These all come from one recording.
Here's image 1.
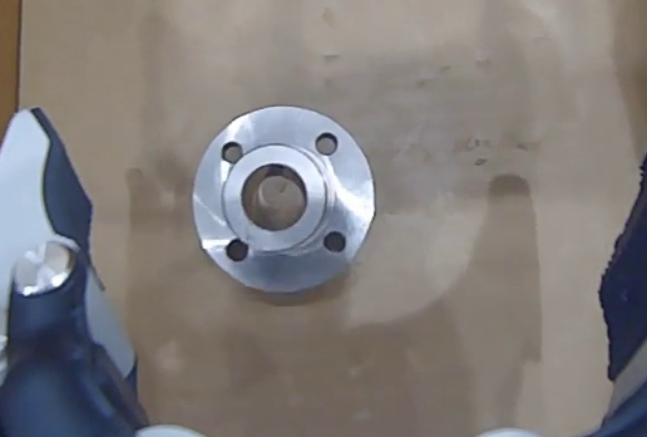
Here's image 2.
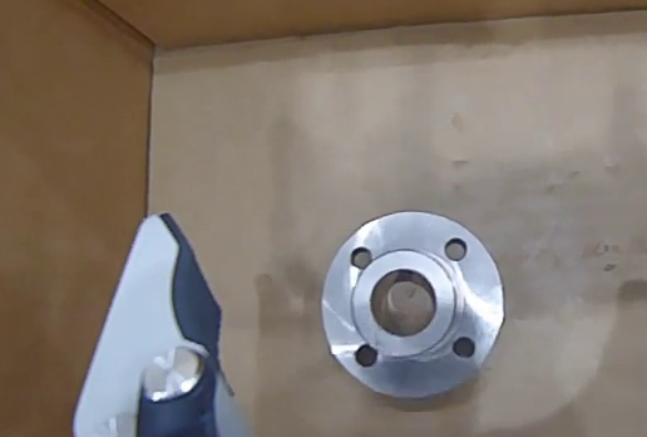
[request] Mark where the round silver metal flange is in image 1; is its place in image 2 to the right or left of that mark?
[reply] right
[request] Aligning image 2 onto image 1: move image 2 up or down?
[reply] up
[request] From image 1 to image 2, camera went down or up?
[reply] up
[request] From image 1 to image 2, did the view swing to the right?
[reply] no
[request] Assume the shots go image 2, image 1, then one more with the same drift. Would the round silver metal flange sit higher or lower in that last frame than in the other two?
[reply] higher
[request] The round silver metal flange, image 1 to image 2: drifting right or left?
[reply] right
